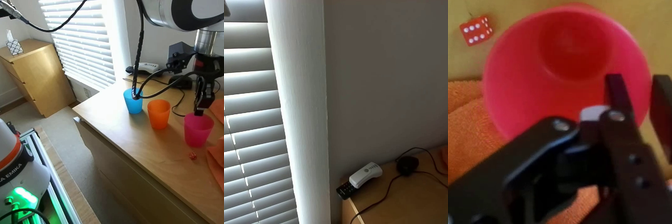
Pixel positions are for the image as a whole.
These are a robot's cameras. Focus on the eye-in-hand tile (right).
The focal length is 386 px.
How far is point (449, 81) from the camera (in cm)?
27.1
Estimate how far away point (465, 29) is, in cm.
24.3
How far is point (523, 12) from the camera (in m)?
0.254
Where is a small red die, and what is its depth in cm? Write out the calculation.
Pixel: (477, 30)
Endpoints: (463, 36), (490, 25)
Apparent size = √((490 - 463)² + (36 - 25)²) = 29 px
Real size ≈ 1.8 cm
Distance = focal length · real size / apparent size = 386 · 1.8 / 29 = 24.0 cm
